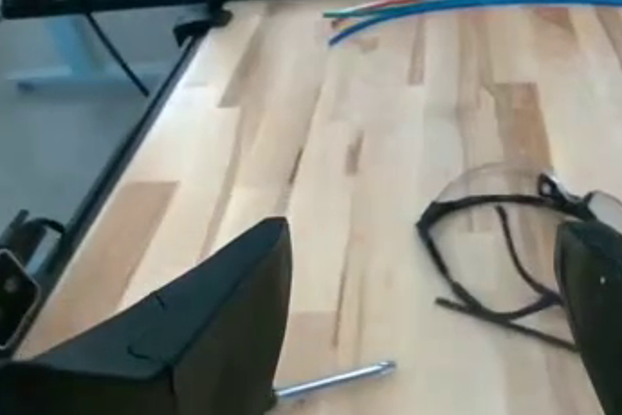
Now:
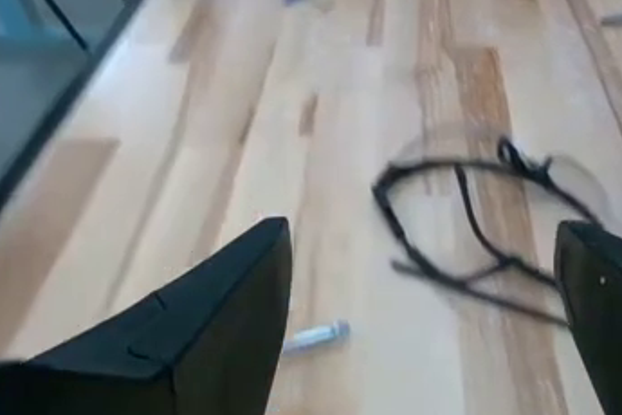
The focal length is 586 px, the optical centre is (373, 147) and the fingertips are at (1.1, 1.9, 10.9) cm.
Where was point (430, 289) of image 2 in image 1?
[476, 326]
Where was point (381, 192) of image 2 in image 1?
[424, 228]
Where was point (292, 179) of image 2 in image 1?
[339, 217]
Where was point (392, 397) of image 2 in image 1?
out of view
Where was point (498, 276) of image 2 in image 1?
[542, 312]
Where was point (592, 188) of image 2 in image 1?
out of view
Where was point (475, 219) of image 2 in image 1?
[517, 254]
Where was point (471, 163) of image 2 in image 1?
[513, 199]
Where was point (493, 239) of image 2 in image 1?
[535, 274]
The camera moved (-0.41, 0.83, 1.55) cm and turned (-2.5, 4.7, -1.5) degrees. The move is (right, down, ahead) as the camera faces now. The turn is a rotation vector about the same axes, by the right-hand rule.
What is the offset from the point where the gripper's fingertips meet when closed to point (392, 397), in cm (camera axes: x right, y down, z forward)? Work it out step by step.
In image 1: out of view, so can't triangulate
Depth by eye ≈ 26.0 cm
Right of the camera = (x - centre x) * depth / focal length = (392 - 373) * 26.0 / 586 = 0.8 cm
Down from the camera = (y - centre y) * depth / focal length = (397 - 147) * 26.0 / 586 = 11.1 cm
Offset = (right, down, depth) - fingertips = (0.8, 11.1, 26.0) - (1.1, 1.9, 10.9) = (-0.3, 9.2, 15.1) cm
Would the fingertips close on that exact spot? no
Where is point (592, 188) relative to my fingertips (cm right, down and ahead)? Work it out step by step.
In image 1: out of view, so can't triangulate
Depth by eye ≈ 34.7 cm
Right of the camera = (x - centre x) * depth / focal length = (592 - 373) * 34.7 / 586 = 13.0 cm
Down from the camera = (y - centre y) * depth / focal length = (188 - 147) * 34.7 / 586 = 2.4 cm
Offset = (right, down, depth) - fingertips = (13.0, 2.4, 34.7) - (1.1, 1.9, 10.9) = (11.9, 0.5, 23.8) cm
Would the fingertips close on that exact spot? no
